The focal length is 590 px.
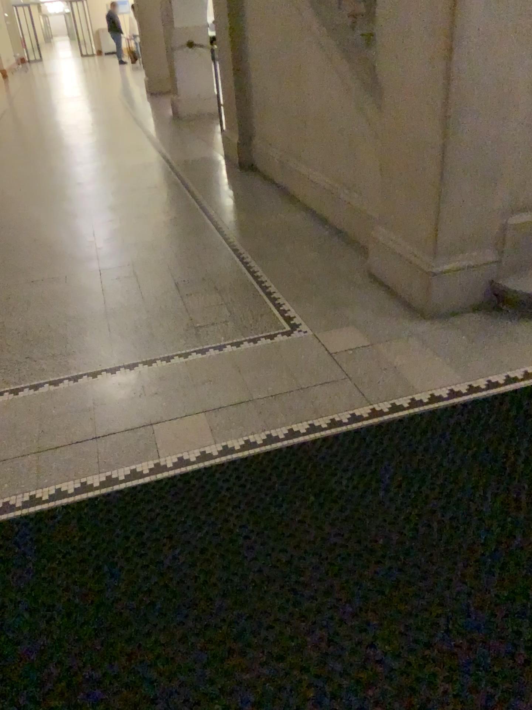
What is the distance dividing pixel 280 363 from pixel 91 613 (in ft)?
4.11

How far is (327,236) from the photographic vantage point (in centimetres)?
376

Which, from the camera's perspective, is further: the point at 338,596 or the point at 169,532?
the point at 169,532

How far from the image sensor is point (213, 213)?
14.1 ft

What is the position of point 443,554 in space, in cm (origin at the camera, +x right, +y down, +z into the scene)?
(48, 55, 157)

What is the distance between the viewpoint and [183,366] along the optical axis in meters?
2.50

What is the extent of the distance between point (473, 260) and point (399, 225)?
41cm

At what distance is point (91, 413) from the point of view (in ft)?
7.39

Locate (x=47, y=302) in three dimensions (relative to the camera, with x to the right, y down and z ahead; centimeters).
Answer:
(-118, -24, 319)

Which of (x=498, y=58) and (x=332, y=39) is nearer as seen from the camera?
(x=498, y=58)

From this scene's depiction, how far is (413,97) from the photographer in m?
2.46

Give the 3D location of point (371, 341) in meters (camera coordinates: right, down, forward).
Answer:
(0.47, -0.03, 2.56)

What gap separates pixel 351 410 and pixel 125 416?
85 cm

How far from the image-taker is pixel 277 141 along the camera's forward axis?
15.5 feet

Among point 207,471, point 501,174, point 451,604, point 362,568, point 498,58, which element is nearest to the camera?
point 451,604

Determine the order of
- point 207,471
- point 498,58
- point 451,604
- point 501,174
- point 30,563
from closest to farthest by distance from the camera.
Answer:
point 451,604 < point 30,563 < point 207,471 < point 498,58 < point 501,174

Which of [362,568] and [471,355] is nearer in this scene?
[362,568]

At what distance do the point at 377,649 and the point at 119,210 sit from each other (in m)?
3.89

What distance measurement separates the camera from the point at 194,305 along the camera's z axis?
119 inches

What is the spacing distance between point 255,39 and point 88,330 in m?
3.17

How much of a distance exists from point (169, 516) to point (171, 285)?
5.65ft

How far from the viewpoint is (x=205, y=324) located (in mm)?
2826

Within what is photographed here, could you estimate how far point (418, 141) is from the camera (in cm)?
249
